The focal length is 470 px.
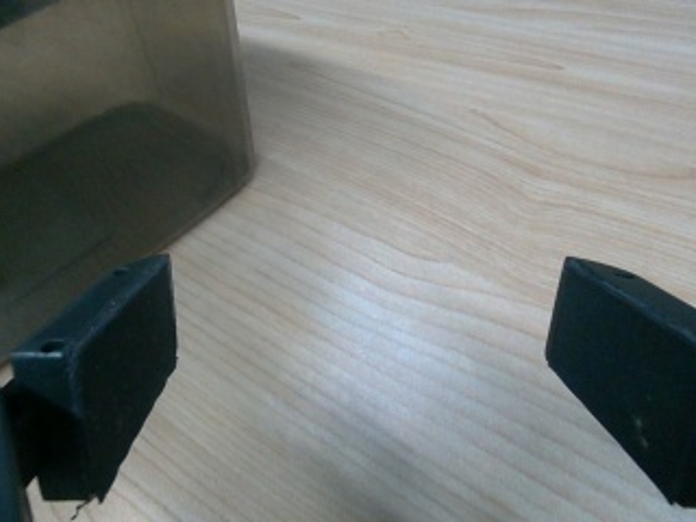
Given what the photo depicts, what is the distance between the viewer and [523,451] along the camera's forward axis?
13.5 centimetres

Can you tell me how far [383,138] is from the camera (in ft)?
0.759

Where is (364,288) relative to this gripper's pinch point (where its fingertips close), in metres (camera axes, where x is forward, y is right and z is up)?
(0.062, 0.005, -0.004)

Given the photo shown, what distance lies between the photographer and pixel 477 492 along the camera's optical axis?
129 mm

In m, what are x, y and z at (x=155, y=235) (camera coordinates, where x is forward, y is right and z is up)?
(0.186, -0.078, 0.010)

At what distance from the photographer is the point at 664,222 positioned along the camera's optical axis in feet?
0.610

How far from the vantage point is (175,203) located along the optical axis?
0.610 ft

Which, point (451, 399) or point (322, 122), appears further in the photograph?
point (322, 122)

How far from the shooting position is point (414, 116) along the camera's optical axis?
242 mm

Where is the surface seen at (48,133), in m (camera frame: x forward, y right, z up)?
(0.135, -0.090, 0.038)

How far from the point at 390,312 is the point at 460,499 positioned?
0.204 feet

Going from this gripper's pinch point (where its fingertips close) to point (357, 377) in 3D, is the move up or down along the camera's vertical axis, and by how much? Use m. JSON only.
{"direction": "down", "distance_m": 0.031}

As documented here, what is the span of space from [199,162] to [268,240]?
0.138ft

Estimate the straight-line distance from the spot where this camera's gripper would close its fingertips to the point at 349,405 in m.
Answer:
0.051

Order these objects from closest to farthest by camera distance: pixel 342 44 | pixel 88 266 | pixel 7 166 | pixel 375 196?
pixel 7 166 < pixel 88 266 < pixel 375 196 < pixel 342 44

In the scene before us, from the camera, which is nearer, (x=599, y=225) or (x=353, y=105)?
(x=599, y=225)

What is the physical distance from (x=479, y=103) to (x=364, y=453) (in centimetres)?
18.4

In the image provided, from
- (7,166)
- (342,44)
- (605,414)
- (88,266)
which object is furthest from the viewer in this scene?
(342,44)

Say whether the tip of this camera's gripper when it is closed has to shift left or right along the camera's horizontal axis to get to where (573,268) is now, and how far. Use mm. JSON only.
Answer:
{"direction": "right", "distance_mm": 41}

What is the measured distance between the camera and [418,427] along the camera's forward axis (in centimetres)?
14.1

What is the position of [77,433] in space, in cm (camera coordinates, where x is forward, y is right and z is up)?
(6.1, -3.7, -2.4)

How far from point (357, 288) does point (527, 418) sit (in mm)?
69

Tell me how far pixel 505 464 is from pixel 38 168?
162mm

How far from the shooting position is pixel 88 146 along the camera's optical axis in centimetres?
14.6

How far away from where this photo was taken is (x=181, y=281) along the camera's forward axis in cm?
18.3

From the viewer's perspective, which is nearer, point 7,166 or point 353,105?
point 7,166

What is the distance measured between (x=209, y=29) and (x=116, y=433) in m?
0.141
